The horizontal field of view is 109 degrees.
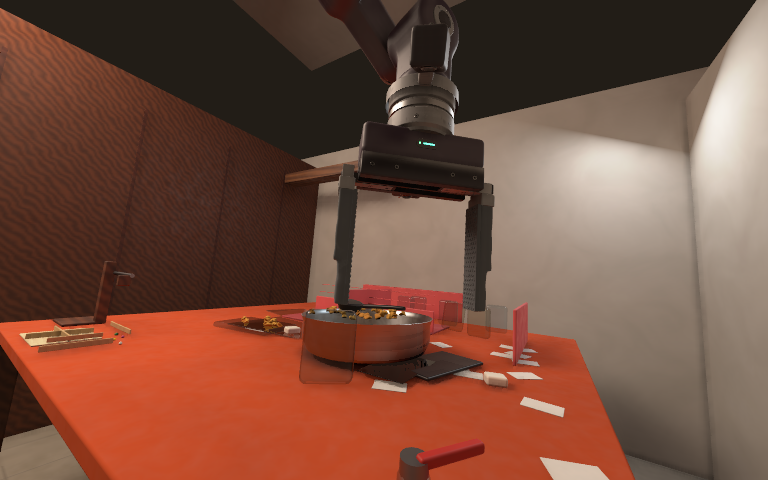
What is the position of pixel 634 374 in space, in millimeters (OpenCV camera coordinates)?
(1605, 862, 1761)

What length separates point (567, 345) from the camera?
141.3 cm

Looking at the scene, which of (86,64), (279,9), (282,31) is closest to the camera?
(86,64)

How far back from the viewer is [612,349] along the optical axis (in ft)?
6.015

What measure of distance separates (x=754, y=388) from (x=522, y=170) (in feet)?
5.589

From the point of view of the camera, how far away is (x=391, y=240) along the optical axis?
2.841m

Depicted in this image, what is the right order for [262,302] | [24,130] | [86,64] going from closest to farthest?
[24,130] < [86,64] < [262,302]

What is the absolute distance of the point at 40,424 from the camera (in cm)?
159.4

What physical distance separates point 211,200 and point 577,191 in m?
2.979

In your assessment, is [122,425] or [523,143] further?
[523,143]

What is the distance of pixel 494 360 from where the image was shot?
1.050m

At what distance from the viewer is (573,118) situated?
214.5 cm

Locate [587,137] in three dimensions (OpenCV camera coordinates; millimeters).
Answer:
(1539, -775, 2079)

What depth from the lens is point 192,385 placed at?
66.1 cm

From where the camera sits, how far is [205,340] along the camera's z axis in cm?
105.0

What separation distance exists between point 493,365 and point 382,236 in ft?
6.634

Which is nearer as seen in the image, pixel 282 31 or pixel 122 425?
pixel 122 425

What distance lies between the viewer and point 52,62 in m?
1.642

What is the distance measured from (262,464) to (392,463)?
7.79 inches

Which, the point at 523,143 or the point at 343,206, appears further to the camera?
the point at 523,143

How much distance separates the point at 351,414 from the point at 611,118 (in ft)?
8.480

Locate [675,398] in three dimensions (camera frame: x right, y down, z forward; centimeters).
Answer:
(175.4, 95.4, 165.5)

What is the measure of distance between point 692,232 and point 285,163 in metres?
3.417
